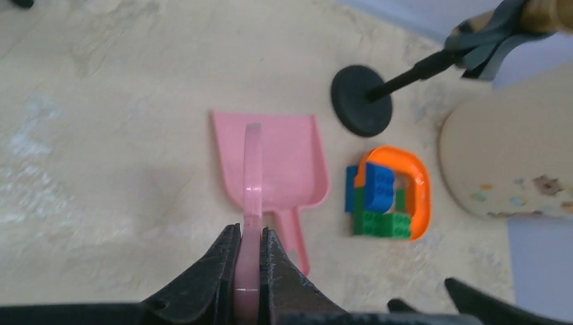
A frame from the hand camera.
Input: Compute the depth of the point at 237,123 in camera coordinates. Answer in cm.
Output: 43 centimetres
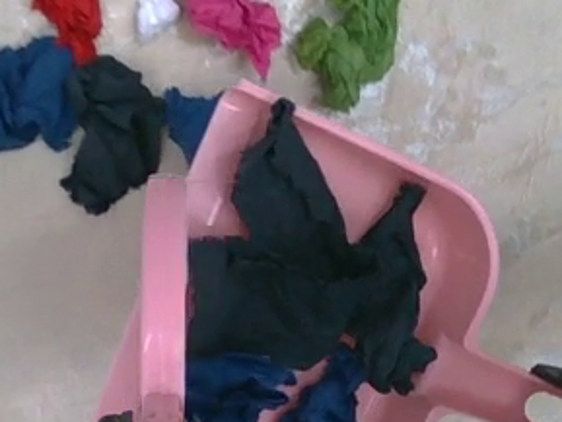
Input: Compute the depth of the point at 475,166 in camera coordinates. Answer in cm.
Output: 42 centimetres
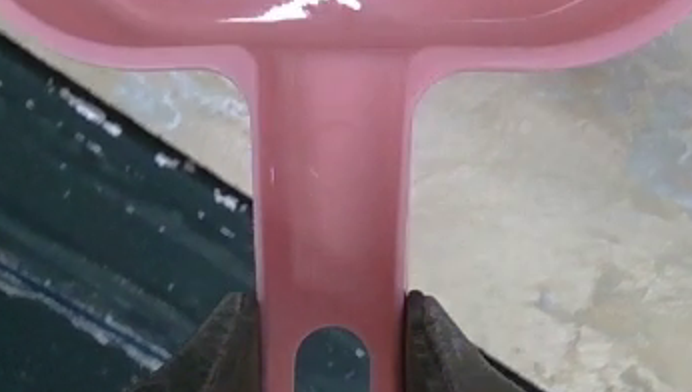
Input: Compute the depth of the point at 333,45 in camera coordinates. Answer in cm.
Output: 15 centimetres
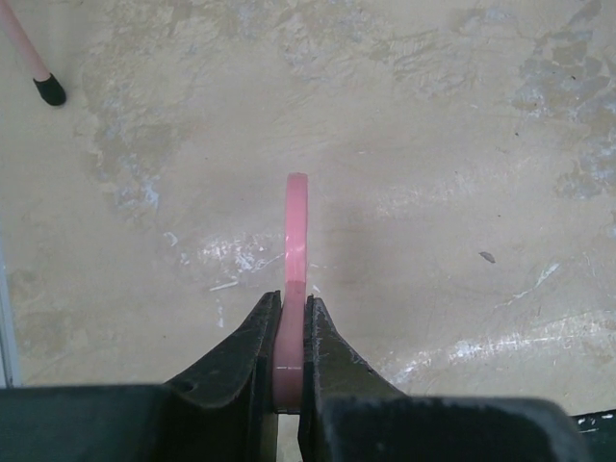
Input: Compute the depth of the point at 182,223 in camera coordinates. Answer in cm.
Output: 37 centimetres
